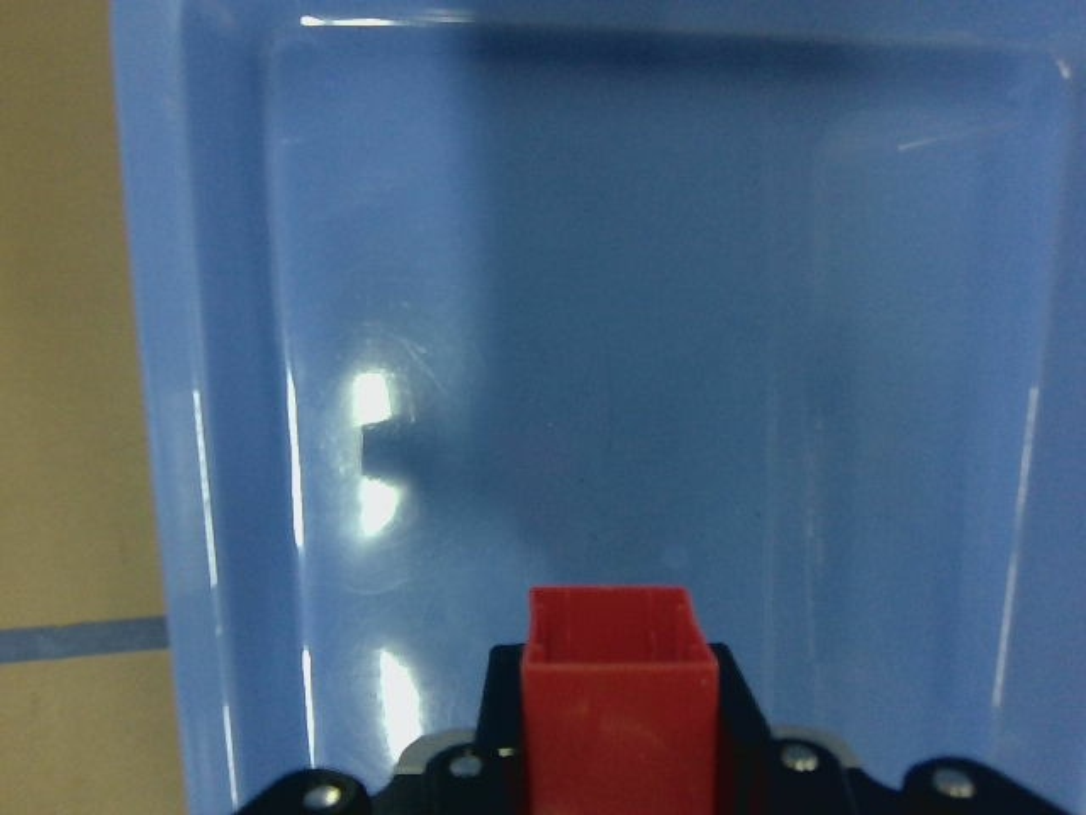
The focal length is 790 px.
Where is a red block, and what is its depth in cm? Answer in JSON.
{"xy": [620, 674], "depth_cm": 13.2}
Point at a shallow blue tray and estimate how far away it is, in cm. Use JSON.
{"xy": [696, 296], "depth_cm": 21.9}
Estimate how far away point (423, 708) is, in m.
0.23
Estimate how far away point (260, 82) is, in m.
0.19
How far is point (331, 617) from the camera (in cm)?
22.2
